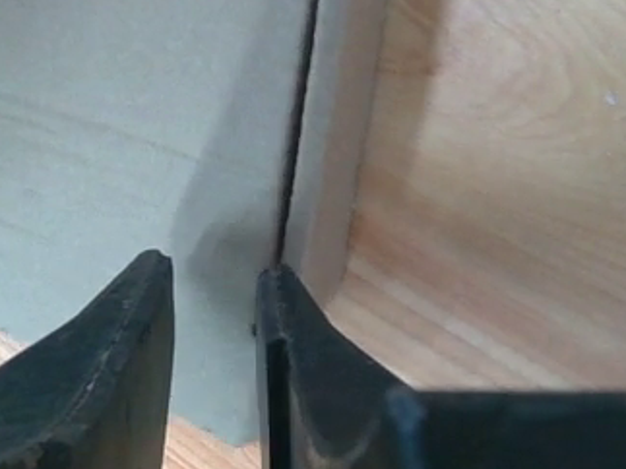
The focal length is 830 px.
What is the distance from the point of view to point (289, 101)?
0.143 meters

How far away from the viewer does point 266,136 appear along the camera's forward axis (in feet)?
0.479

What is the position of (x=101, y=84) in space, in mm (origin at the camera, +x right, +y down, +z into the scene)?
(-40, -29, 154)

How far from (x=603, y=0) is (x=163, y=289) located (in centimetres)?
8.7

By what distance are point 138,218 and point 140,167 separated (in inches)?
0.41

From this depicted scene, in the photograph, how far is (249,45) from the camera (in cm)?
14.1

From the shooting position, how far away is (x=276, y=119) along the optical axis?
14.4 centimetres

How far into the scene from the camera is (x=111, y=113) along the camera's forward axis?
0.155 meters

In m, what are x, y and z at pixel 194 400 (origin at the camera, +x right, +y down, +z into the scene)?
(-0.024, 0.033, 0.166)

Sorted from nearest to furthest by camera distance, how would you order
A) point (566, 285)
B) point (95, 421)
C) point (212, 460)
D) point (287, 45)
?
point (95, 421), point (287, 45), point (566, 285), point (212, 460)

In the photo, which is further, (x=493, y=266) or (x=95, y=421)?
(x=493, y=266)

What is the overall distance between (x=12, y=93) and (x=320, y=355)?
10.0cm

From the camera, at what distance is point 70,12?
0.152 metres

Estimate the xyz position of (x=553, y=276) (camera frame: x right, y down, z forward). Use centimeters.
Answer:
(4.5, 0.8, 16.2)

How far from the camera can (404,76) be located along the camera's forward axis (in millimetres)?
160

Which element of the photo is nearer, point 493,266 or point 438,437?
point 438,437

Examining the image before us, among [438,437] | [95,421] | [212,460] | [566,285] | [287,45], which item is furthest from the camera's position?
[212,460]

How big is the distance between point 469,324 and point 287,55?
6.9 cm

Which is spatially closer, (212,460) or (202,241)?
(202,241)

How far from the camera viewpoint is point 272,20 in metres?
0.139

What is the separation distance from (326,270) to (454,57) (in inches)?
1.91

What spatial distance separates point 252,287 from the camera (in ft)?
0.516
